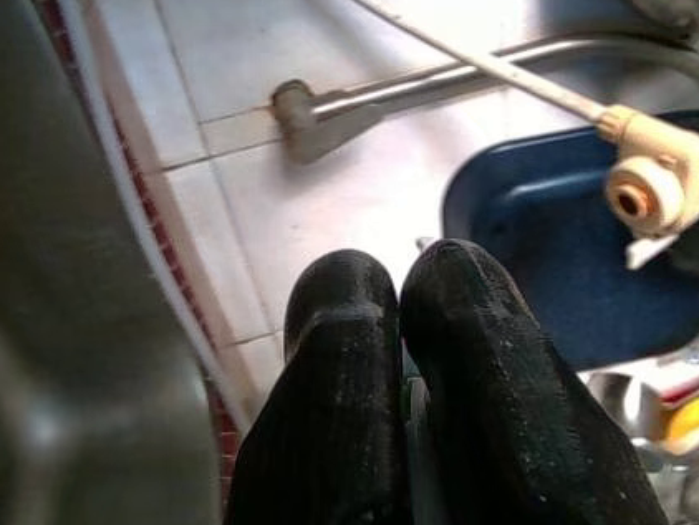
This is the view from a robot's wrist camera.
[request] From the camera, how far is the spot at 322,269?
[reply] 9.3 centimeters
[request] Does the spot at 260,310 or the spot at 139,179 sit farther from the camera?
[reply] the spot at 260,310
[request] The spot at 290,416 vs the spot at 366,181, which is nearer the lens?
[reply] the spot at 290,416
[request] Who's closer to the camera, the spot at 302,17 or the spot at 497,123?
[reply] the spot at 302,17
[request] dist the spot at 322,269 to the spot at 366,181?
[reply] 46.9 centimeters
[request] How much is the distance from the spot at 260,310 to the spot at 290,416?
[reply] 57.2 centimeters
